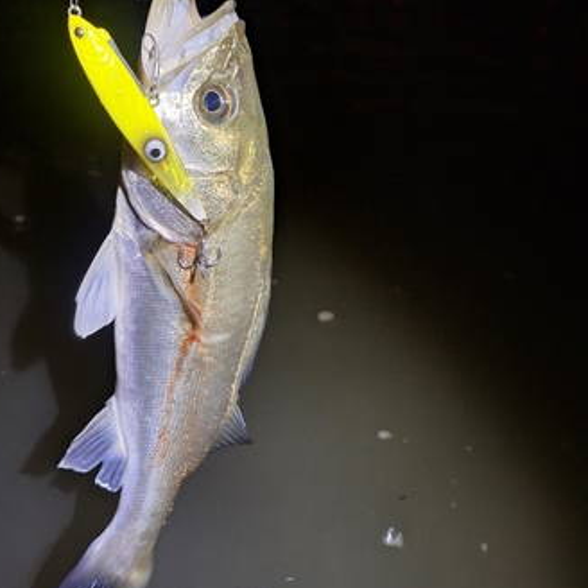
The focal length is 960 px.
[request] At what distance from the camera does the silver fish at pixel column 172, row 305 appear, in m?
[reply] Estimated at 0.610 metres.
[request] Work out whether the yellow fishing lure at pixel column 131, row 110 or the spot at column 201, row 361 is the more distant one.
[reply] The farther one is the spot at column 201, row 361.
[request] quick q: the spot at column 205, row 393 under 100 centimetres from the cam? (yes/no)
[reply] yes
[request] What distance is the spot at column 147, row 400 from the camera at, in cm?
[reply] About 63.9 centimetres from the camera.
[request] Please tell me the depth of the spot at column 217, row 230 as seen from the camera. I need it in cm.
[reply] The depth is 59.8 centimetres.
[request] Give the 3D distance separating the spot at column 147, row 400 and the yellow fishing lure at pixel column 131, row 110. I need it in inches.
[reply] About 8.5 inches.
